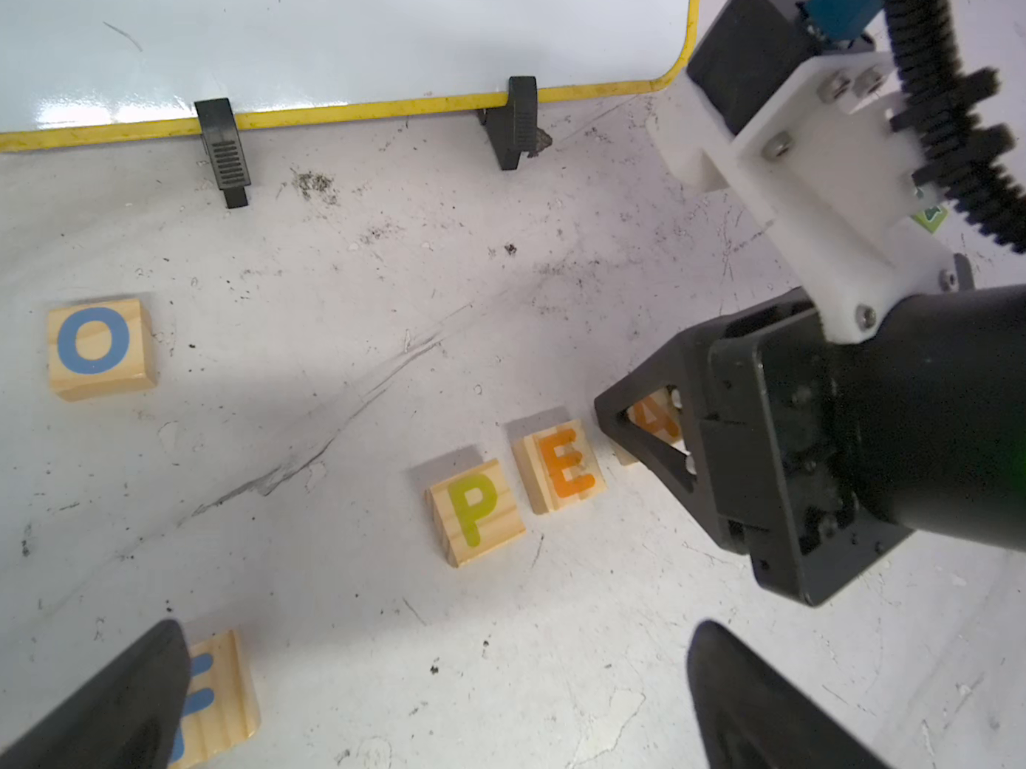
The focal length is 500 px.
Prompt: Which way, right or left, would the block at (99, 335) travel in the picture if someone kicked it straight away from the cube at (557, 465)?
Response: Left

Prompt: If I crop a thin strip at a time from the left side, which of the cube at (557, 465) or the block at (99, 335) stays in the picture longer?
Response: The cube

